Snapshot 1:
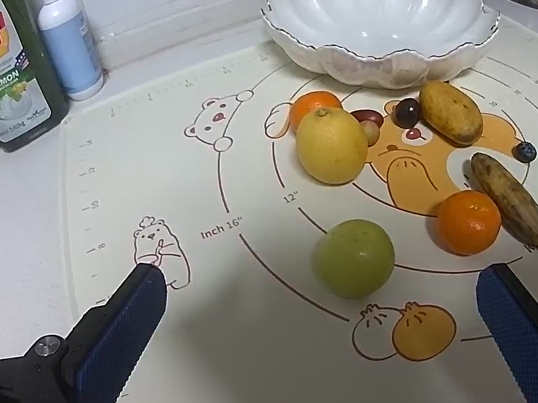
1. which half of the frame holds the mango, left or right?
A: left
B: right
B
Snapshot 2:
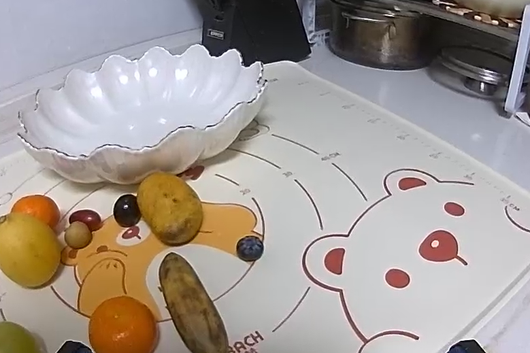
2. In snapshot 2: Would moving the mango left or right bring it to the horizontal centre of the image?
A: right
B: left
A
